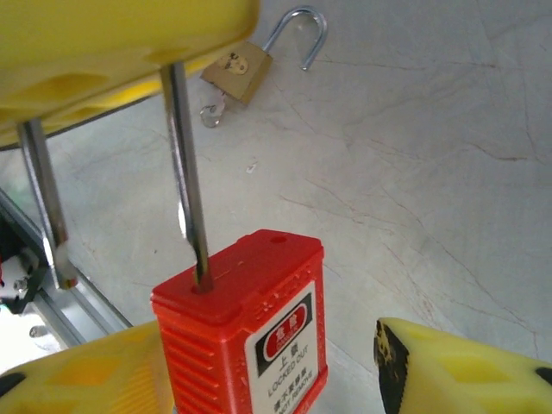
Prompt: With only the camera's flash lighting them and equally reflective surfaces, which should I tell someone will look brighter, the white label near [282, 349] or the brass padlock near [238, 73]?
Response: the white label

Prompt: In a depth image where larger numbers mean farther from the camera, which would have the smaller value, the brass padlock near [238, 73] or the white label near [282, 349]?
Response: the white label

